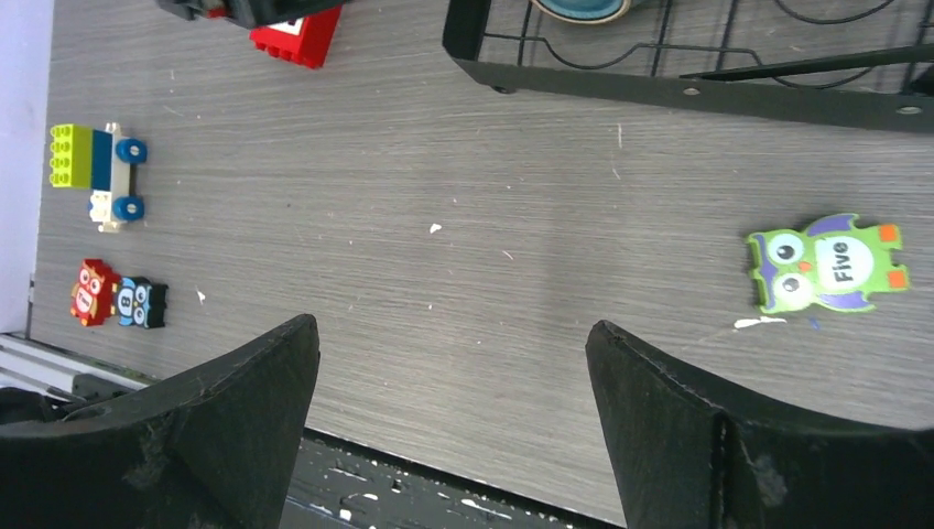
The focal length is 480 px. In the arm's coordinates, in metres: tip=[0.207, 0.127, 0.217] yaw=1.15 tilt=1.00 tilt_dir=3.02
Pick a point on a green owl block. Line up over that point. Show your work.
Green owl block: at (826, 265)
Where the gripper would land: (578, 312)
Offset right in the image ≈ 0.142 m
Offset up in the image ≈ 0.027 m
Image right, in the arm's axes = (cos(yaw), sin(yaw)) = (cos(1.15), sin(1.15)) = (0.408, 0.913)
Image up, in the arm's axes = (-sin(yaw), cos(yaw)) = (-0.913, 0.408)
Move = offset right × image right + offset up × image up = 0.142 × (0.408, 0.913) + 0.027 × (-0.913, 0.408) = (0.033, 0.141) m
New position = tip + move = (0.207, 0.127) + (0.033, 0.141) = (0.240, 0.268) m
Distance to move = √(0.033² + 0.141²) = 0.145 m
Lined up already (within 0.02 m)? 0.145 ≥ 0.02, so no
